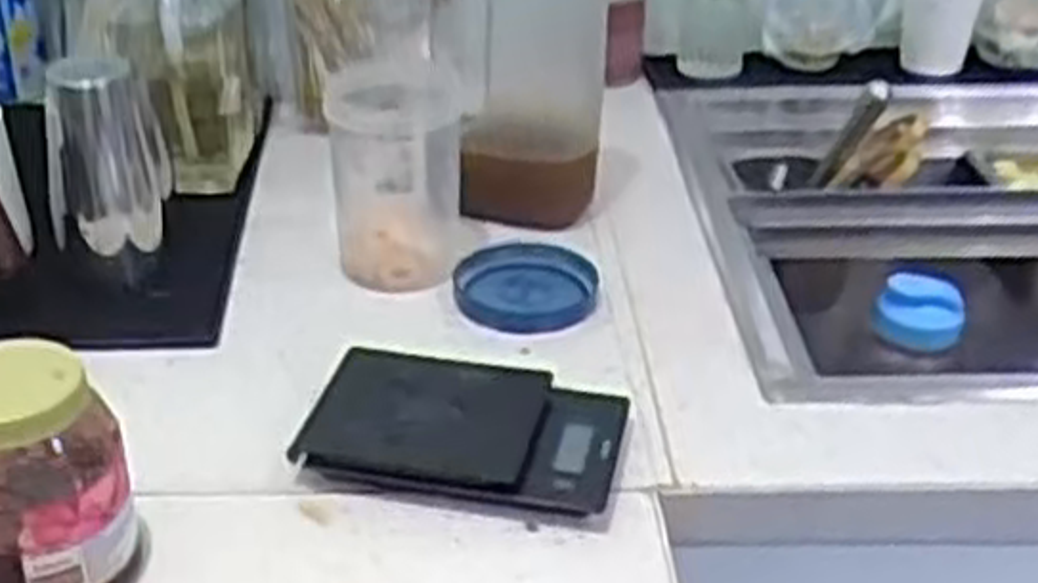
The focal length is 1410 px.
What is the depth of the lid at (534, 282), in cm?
104.2
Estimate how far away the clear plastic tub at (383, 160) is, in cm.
108.2
